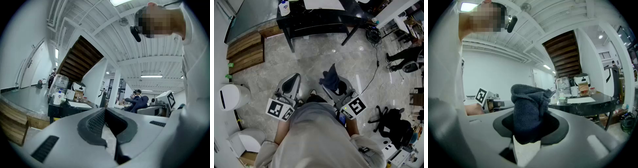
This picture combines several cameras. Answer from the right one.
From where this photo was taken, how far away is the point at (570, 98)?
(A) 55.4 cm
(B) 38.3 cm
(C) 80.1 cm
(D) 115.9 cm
C

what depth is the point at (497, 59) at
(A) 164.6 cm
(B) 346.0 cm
A

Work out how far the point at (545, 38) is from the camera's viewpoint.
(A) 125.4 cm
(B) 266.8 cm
A

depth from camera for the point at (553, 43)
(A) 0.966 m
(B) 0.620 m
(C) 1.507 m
C

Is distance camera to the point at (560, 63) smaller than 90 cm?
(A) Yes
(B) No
B

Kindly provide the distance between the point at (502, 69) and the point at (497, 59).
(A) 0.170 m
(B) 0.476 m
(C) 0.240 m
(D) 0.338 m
B

